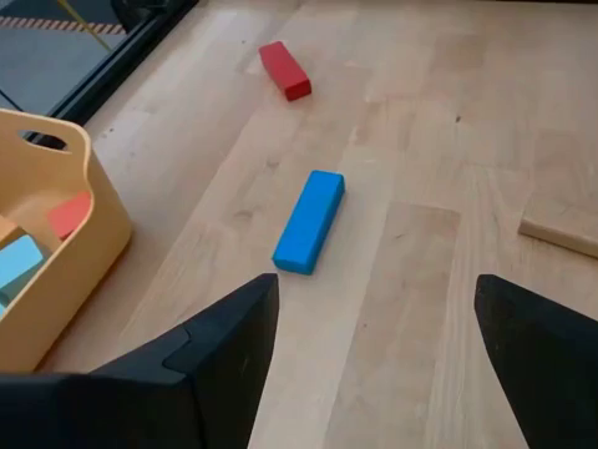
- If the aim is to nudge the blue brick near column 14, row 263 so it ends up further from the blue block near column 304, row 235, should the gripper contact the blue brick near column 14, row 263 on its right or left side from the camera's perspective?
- Right
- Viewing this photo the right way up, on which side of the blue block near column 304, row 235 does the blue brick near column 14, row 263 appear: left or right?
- Left
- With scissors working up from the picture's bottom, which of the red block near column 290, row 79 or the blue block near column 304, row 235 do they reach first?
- The blue block
